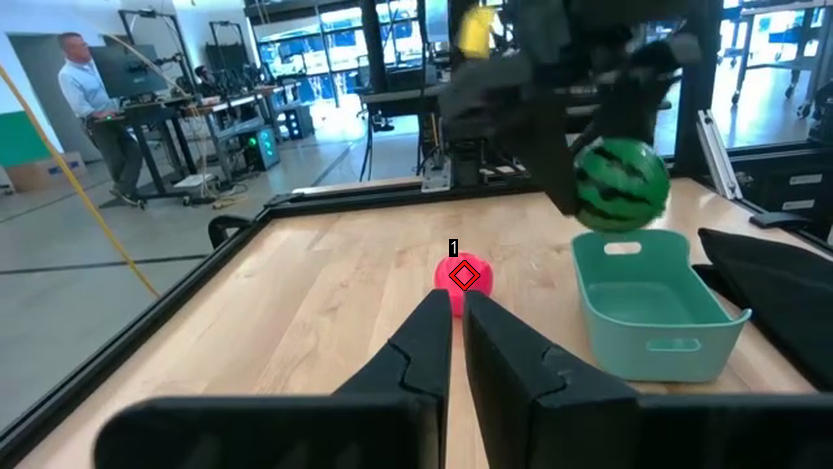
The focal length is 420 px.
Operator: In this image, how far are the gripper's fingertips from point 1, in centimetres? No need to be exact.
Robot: roughly 31 cm
